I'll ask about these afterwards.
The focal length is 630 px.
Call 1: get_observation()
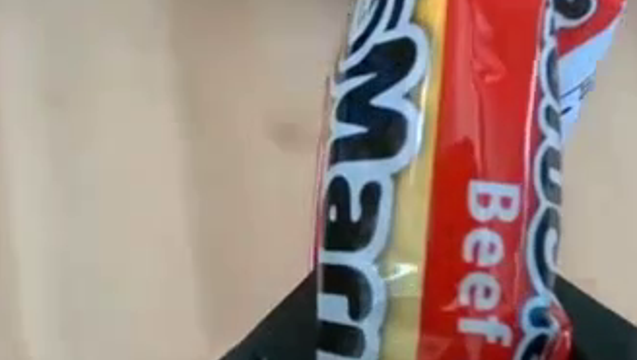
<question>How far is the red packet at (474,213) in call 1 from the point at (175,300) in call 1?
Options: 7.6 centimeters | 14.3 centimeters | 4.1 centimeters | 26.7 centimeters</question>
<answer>26.7 centimeters</answer>
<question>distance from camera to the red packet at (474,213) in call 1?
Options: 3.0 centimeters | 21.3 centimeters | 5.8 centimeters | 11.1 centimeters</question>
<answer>5.8 centimeters</answer>
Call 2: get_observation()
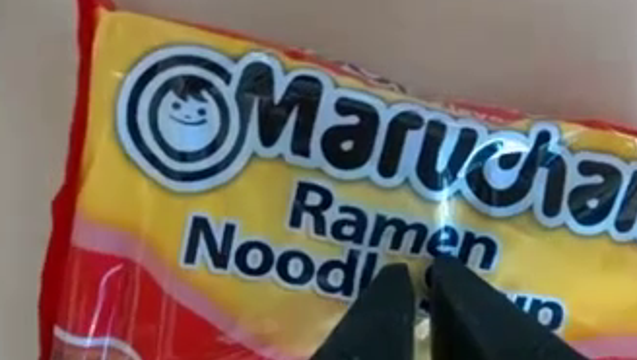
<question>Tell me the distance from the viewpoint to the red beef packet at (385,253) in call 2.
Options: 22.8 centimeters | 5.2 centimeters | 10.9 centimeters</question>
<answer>10.9 centimeters</answer>
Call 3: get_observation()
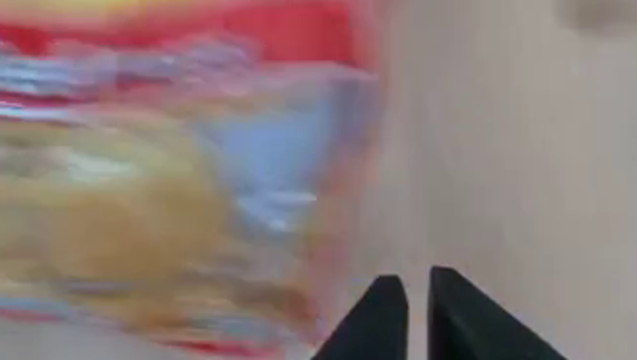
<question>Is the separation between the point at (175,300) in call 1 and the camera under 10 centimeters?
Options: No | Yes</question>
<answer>No</answer>
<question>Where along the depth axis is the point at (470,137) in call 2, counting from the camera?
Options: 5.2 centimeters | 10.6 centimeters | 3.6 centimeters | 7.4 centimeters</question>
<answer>10.6 centimeters</answer>
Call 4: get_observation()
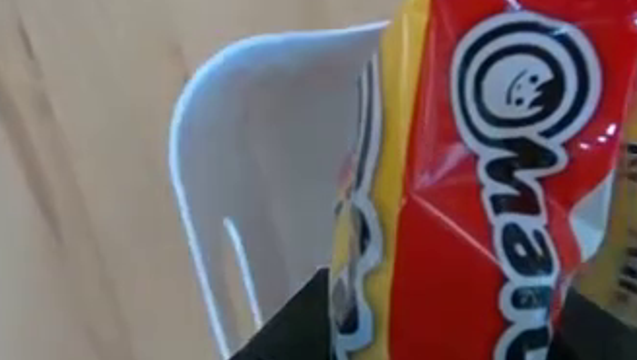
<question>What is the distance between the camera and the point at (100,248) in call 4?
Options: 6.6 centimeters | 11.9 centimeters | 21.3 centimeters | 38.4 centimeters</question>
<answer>21.3 centimeters</answer>
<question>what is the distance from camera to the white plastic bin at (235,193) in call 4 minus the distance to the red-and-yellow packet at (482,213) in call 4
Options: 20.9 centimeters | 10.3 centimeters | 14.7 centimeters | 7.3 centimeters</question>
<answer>14.7 centimeters</answer>
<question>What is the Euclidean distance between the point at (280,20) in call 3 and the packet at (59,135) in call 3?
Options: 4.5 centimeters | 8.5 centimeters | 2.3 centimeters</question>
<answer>4.5 centimeters</answer>
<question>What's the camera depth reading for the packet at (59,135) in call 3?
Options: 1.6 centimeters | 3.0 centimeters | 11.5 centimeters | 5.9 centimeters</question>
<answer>11.5 centimeters</answer>
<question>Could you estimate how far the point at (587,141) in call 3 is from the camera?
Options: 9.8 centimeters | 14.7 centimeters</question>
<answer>14.7 centimeters</answer>
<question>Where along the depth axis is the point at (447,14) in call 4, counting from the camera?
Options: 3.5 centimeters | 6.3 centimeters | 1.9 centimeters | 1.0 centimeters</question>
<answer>6.3 centimeters</answer>
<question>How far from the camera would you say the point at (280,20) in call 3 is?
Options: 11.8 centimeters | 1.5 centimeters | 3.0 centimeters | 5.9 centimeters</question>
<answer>11.8 centimeters</answer>
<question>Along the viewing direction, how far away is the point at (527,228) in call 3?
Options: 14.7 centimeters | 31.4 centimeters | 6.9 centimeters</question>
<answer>14.7 centimeters</answer>
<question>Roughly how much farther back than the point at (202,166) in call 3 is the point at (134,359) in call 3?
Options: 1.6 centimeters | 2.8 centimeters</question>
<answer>2.8 centimeters</answer>
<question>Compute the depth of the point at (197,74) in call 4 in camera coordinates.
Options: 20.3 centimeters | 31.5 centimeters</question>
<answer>20.3 centimeters</answer>
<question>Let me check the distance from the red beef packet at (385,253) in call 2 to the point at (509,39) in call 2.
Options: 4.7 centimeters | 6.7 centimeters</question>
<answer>4.7 centimeters</answer>
